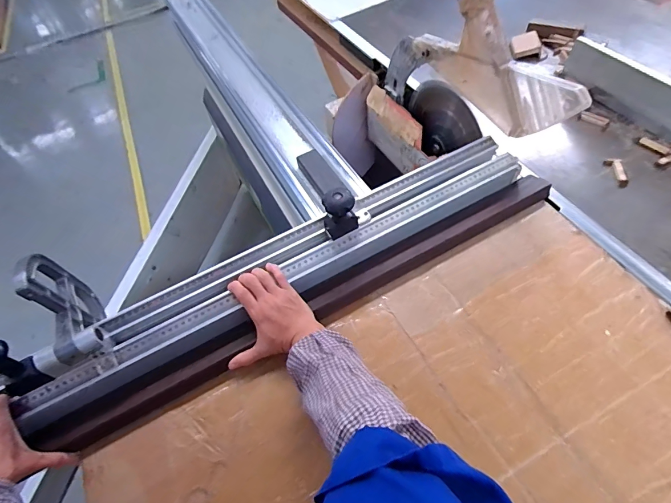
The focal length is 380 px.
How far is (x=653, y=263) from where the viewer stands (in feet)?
1.975

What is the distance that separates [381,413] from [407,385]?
0.208 meters

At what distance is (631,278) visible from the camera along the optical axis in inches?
23.17

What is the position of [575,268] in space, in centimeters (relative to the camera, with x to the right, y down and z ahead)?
(38.2, 2.8, 60.5)

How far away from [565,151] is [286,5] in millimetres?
1149

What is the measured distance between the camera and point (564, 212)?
2.211 feet

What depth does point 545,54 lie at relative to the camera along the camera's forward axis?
0.936 m

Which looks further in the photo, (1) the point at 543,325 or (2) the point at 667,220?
(2) the point at 667,220

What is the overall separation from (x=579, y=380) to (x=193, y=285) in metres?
0.562

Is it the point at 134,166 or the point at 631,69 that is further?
the point at 134,166

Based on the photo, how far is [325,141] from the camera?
41.49 inches

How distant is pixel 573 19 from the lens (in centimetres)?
103.3

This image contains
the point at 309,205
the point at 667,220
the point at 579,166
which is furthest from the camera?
the point at 309,205

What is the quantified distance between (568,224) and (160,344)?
68.3 centimetres

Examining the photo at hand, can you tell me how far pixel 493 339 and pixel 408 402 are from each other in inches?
6.12

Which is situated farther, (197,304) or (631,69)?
(631,69)

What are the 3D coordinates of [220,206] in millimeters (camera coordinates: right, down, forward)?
(-553, -215, 1829)

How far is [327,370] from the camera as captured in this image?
0.420 meters

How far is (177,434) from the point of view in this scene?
0.523 metres

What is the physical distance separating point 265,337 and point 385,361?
177 millimetres

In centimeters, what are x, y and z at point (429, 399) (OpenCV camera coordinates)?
(12.9, 20.2, 51.8)

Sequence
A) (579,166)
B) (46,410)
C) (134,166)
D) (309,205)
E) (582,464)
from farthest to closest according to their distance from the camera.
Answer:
(134,166) > (309,205) > (579,166) > (46,410) > (582,464)

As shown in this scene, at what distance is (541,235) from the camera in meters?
0.637
